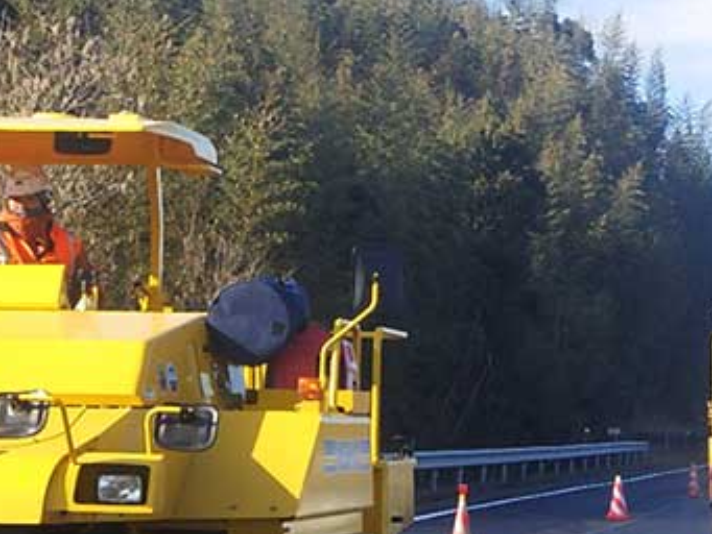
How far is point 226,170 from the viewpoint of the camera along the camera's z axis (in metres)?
38.7

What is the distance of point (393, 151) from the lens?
58.2 metres

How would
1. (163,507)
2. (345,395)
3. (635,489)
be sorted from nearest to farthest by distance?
(163,507) → (345,395) → (635,489)

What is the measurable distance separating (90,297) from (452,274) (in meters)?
51.4

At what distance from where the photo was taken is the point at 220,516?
708cm

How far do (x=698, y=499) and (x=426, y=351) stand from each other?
1642 centimetres

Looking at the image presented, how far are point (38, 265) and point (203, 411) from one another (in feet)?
5.57

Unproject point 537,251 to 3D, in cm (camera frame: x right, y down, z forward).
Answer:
(552, -48, 6499)

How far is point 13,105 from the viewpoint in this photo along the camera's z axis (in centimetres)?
2891

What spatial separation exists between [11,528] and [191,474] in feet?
2.18

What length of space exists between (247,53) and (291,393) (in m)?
47.8

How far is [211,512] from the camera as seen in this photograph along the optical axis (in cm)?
707

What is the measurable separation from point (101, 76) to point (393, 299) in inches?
862

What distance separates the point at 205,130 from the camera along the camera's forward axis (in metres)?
39.0

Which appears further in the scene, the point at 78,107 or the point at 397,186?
the point at 397,186

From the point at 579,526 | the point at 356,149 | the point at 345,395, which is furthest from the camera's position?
the point at 356,149

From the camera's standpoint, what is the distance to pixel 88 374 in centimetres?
740

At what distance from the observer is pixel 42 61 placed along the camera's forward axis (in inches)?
1175

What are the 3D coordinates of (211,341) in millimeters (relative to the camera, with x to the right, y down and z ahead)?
(-547, 282, 8179)

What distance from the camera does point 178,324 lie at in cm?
794

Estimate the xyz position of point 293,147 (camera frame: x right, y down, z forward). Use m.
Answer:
(-1.29, -2.48, 44.58)

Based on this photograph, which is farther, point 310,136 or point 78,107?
point 310,136

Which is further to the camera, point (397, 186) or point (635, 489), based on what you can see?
point (397, 186)
